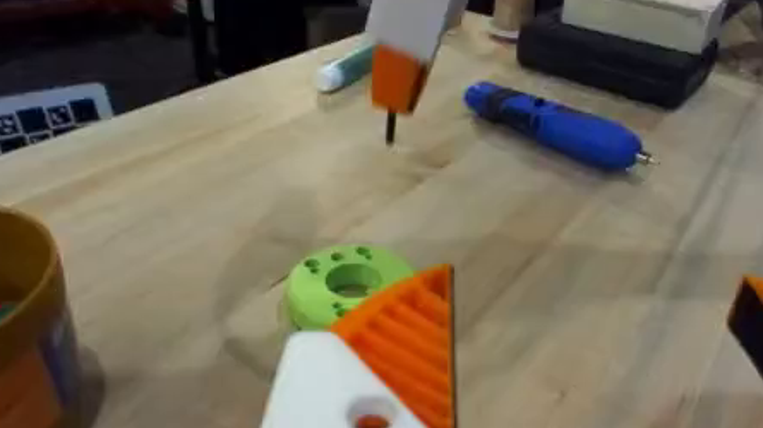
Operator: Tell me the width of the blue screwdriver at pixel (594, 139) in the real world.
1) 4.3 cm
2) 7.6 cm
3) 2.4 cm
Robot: 1)
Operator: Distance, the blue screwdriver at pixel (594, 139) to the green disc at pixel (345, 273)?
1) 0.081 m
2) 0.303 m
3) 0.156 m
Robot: 2)
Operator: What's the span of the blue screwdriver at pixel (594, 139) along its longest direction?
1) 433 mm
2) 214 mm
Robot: 2)
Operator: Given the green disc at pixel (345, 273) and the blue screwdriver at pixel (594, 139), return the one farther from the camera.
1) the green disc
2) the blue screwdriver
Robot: 2)
